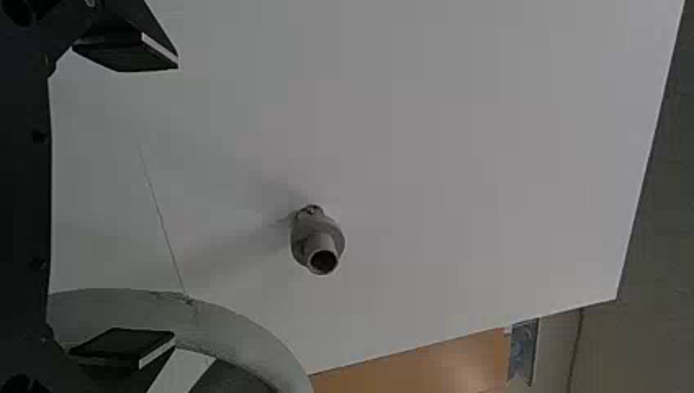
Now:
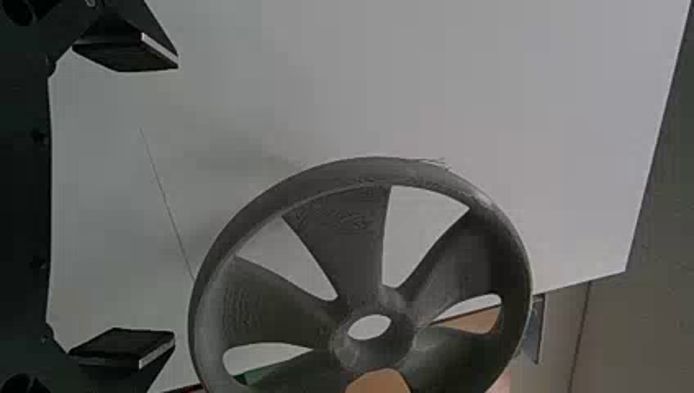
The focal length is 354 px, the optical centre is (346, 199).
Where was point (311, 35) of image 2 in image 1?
[311, 66]
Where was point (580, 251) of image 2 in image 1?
[571, 278]
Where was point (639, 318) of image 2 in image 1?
[632, 340]
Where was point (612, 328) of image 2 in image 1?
[606, 350]
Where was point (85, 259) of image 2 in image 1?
[80, 279]
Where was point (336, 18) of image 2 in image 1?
[335, 51]
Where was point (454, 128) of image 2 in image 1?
[448, 157]
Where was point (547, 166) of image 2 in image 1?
[539, 194]
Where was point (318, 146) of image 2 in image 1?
[314, 172]
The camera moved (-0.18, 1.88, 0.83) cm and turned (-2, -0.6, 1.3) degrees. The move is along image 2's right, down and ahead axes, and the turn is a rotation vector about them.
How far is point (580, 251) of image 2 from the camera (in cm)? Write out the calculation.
Same point in image 1: (571, 278)
Lens distortion: small
Without the rotation = (571, 278) rotated by (2, 0.6, -1.3) degrees = (576, 260)
Shift in y = 260 − 251 = 9 px, too small to triangulate
Depth by eye ≈ 66.4 cm
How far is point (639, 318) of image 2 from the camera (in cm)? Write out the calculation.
Same point in image 1: (632, 340)
Lens distortion: small
Without the rotation = (632, 340) rotated by (2, 0.6, -1.3) degrees = (637, 321)
Shift in y = 321 − 318 = 3 px, too small to triangulate
Depth by eye ≈ 196.5 cm
